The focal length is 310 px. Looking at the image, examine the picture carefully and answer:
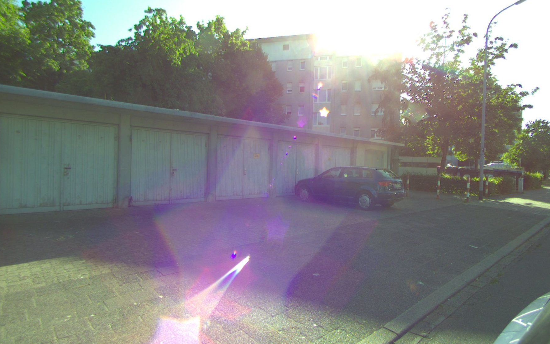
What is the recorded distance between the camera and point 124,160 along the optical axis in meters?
8.63

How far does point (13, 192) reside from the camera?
23.7 ft

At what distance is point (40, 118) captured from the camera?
7489mm

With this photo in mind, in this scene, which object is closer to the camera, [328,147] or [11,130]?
[11,130]

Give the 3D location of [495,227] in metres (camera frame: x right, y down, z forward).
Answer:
(5.64, 1.36, 7.84)

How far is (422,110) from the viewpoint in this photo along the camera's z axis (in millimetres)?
19721

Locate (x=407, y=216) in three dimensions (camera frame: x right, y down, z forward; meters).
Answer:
(3.80, 1.21, 8.76)

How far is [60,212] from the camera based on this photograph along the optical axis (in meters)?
7.63

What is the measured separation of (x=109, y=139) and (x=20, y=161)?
199 centimetres

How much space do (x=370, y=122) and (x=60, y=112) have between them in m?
31.7

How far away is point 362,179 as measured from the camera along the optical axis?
401 inches

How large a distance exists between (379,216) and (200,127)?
6.21 m

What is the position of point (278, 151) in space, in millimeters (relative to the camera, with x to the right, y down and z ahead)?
(127, -826, 12572)

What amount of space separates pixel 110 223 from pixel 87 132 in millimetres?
2799

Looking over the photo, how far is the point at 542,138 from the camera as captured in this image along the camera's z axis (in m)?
34.8

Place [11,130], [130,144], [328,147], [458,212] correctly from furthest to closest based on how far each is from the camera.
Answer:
1. [328,147]
2. [458,212]
3. [130,144]
4. [11,130]

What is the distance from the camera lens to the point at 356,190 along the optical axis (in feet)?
33.8

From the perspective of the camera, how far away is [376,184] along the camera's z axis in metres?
9.80

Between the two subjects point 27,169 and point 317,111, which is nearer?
point 27,169

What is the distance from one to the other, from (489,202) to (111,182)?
1426 cm

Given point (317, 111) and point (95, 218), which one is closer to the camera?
point (95, 218)

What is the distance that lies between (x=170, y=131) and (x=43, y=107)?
322 centimetres

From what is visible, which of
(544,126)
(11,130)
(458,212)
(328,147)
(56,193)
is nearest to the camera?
(11,130)
